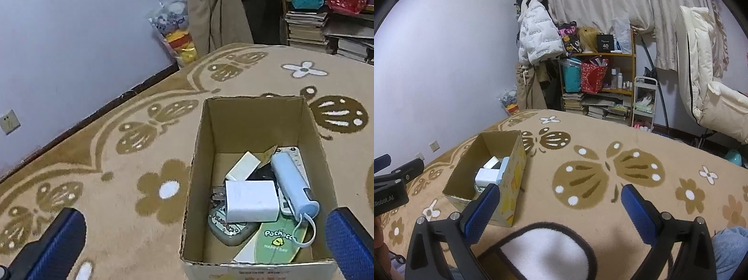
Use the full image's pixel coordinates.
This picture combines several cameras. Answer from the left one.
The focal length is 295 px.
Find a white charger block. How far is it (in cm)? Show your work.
Position in the image: (252, 200)
Edges: (225, 202), (279, 201)
Size in the image = sqrt((279 - 225)^2 + (202 - 201)^2) = 54 px
Actual size ≈ 6.2 cm
Depth = focal length * actual size / size in the image = 295 * 6.2 / 54 = 33.9 cm
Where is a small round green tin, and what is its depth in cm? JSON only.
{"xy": [228, 229], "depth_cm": 33.2}
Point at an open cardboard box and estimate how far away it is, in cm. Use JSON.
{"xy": [258, 279], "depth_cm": 23.1}
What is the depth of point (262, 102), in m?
0.397
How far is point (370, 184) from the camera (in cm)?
36.9
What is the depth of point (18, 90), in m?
1.057
